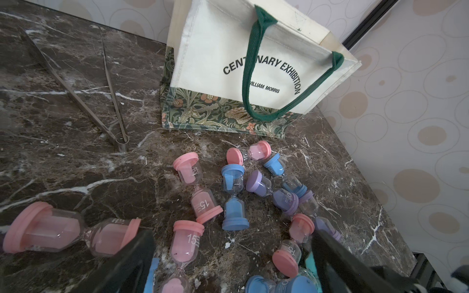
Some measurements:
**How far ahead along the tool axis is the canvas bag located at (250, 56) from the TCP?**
About 0.175 m along the axis.

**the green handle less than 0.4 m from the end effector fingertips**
Yes

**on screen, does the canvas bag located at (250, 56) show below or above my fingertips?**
The canvas bag located at (250, 56) appears above the fingertips in the 2D image.

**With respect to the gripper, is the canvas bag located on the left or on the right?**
It's right for the canvas bag.

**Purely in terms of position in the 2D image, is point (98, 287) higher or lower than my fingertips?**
Point (98, 287) is lower in the 2D image.

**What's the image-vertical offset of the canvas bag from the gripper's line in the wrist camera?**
About 0.089 m up.

